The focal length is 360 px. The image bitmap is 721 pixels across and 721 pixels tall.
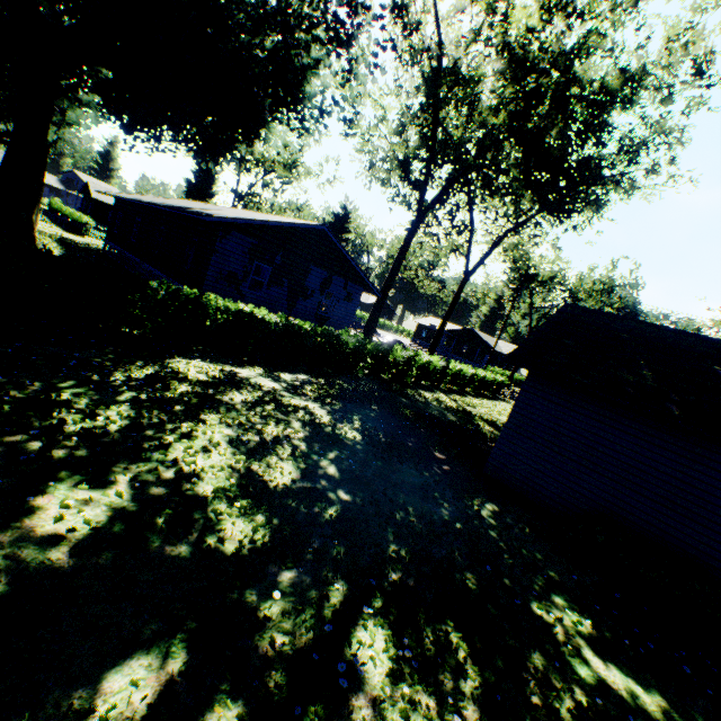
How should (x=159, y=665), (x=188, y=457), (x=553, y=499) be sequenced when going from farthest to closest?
(x=553, y=499)
(x=188, y=457)
(x=159, y=665)

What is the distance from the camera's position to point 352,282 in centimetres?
2320

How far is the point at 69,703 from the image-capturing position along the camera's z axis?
98.7 inches

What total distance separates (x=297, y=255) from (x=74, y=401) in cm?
1513

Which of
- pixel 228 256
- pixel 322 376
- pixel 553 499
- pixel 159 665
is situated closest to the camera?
pixel 159 665

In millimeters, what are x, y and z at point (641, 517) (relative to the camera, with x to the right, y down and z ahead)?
(6378, 3566, 8180)

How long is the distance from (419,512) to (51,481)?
5708mm

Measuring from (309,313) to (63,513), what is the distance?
1831 centimetres

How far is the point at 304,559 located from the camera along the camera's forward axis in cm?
464

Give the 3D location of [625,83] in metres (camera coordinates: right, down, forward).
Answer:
(13.59, -14.17, 18.47)

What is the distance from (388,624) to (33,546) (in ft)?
12.3

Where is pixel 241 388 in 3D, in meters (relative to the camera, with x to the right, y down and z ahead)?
(-3.29, 0.76, 9.98)

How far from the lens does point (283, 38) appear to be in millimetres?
16922

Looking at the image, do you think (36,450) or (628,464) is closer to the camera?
(36,450)

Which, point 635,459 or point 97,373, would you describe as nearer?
point 97,373

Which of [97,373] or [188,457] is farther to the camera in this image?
[97,373]

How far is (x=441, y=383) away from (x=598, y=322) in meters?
15.1

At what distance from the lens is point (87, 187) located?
2361 inches

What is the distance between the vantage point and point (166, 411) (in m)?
7.05

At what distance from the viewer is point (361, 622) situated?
4027 millimetres

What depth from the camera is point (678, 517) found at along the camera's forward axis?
7.79 m

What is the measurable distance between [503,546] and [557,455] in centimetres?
373

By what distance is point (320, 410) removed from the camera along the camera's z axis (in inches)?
420
